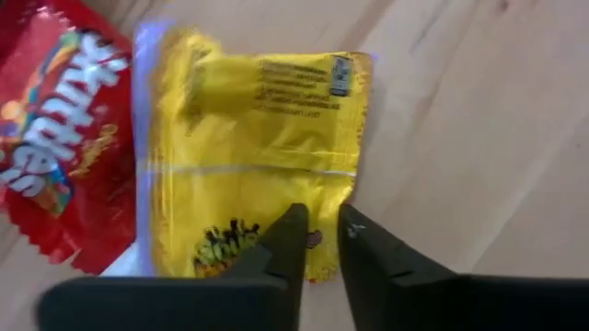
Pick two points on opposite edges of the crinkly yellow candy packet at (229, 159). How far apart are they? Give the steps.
Physical size ~ 6.6 cm
Edges: (151, 149), (354, 177)
Size in the image = sqrt((354 - 151)**2 + (177 - 149)**2) = 205 px
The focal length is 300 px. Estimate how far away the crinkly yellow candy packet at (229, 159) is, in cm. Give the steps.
Distance = focal length * physical size / size in the image = 300 * 6.6 / 205 = 9.7 cm
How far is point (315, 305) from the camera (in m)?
0.12
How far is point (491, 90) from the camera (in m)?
0.11
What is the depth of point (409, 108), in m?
0.11
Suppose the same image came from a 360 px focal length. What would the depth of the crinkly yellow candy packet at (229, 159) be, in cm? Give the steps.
Distance = focal length * physical size / size in the image = 360 * 6.6 / 205 = 11.6 cm
